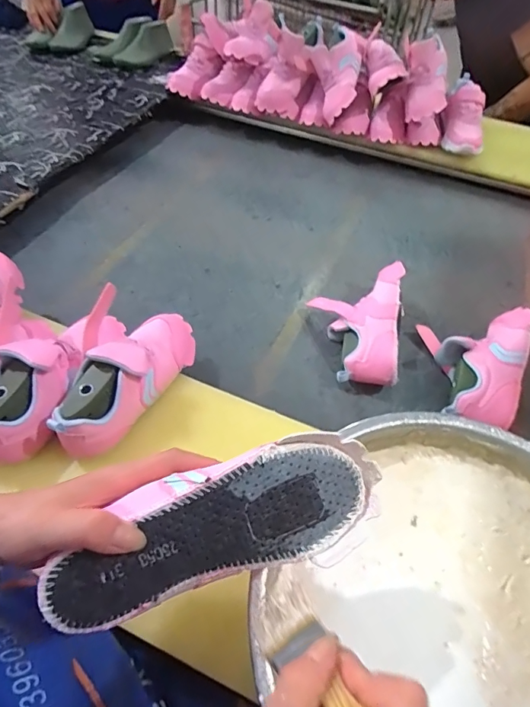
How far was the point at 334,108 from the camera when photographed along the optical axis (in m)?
0.955

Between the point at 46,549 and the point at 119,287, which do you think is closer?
the point at 46,549

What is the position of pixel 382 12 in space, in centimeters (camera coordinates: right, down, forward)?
(46.4, -134.3, 168.3)

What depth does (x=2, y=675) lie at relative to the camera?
0.850 feet

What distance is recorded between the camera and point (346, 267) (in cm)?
79.0

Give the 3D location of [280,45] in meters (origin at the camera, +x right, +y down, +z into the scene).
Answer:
(0.035, -0.692, 0.959)

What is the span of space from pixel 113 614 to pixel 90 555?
0.038m

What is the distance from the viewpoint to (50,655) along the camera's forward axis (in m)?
0.293

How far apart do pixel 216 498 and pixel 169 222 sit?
2.321 feet

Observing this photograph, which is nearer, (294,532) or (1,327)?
(294,532)

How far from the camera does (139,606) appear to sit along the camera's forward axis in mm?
260

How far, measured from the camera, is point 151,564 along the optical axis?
260mm

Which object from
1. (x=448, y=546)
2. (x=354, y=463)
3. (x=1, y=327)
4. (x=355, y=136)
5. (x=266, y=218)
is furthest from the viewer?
(x=355, y=136)

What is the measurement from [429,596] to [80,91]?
124.6 centimetres

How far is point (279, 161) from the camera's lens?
101.5 centimetres

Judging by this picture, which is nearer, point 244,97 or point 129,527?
point 129,527

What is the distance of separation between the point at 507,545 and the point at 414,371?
292 mm

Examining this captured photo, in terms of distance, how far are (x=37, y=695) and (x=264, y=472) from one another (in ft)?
0.625

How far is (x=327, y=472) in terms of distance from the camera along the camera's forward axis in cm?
28.6

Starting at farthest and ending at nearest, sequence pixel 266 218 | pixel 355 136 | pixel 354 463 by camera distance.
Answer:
pixel 355 136 > pixel 266 218 > pixel 354 463

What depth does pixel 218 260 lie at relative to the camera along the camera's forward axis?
789 millimetres

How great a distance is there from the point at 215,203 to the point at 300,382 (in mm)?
480

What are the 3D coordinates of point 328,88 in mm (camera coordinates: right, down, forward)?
(145, -602, 972)
